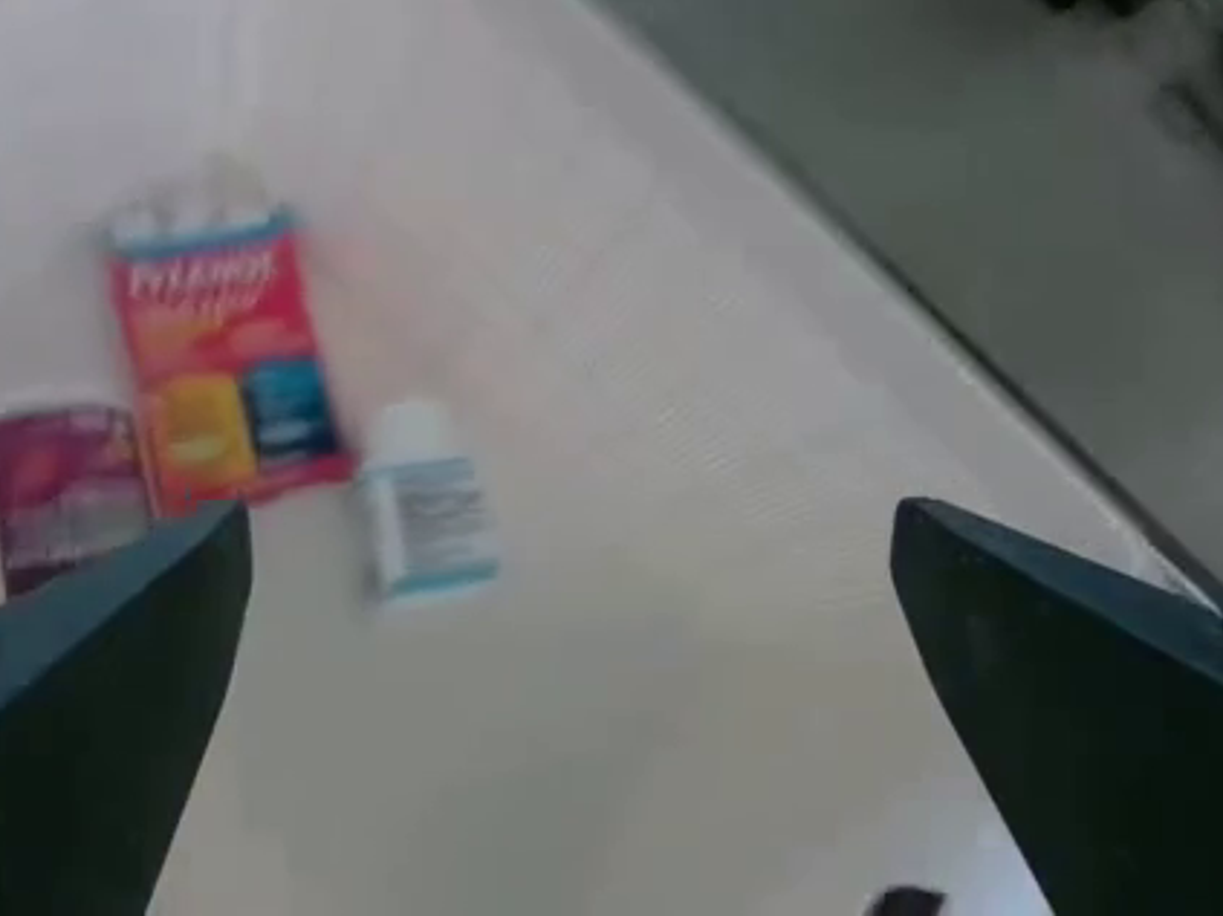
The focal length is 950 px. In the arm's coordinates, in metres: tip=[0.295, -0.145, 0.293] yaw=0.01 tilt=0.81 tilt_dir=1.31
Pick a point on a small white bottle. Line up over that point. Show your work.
Small white bottle: at (432, 518)
Spot straight below the gripper: (337, 736)
Offset right in the image ≈ 0.031 m
Offset up in the image ≈ 0.087 m
Image right, in the arm's axes = (cos(yaw), sin(yaw)) = (cos(0.01), sin(0.01)) = (1.000, 0.010)
Image up, in the arm's axes = (-sin(yaw), cos(yaw)) = (-0.010, 1.000)
Move = offset right × image right + offset up × image up = 0.031 × (1.000, 0.010) + 0.087 × (-0.010, 1.000) = (0.030, 0.087) m
New position = tip + move = (0.295, -0.145) + (0.030, 0.087) = (0.325, -0.058) m
Length of the move = √(0.030² + 0.087²) = 0.092 m
Lined up to begin with (within 0.02 m)? 0.092 ≥ 0.02, so no
